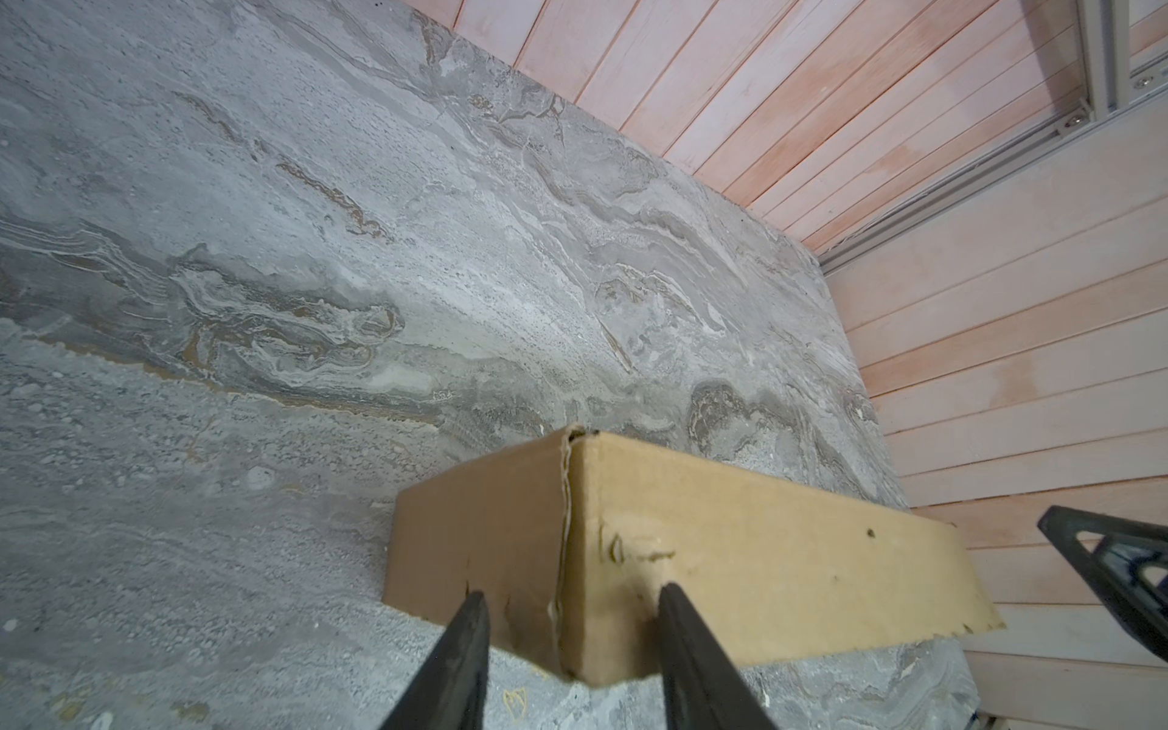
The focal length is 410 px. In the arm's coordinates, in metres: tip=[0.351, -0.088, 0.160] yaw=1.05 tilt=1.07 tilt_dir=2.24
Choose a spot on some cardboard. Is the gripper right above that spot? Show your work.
Cardboard: pixel (566, 523)
Spot straight below the gripper: (568, 613)
Gap right in the image ≈ -0.009 m
Gap up in the image ≈ 0.016 m
Image right, in the arm's axes = (cos(yaw), sin(yaw)) = (cos(1.05), sin(1.05)) = (0.498, 0.867)
Image up, in the arm's axes = (-sin(yaw), cos(yaw)) = (-0.867, 0.498)
Move = gap right × image right + gap up × image up = -0.009 × (0.498, 0.867) + 0.016 × (-0.867, 0.498) = (-0.018, 0.000) m
Target = tip + move = (0.351, -0.088) + (-0.018, 0.000) = (0.333, -0.088) m
Length of the move = √((-0.018)² + 0.000²) = 0.018 m
Lined up (within 0.02 m)? 0.018 < 0.02, so yes
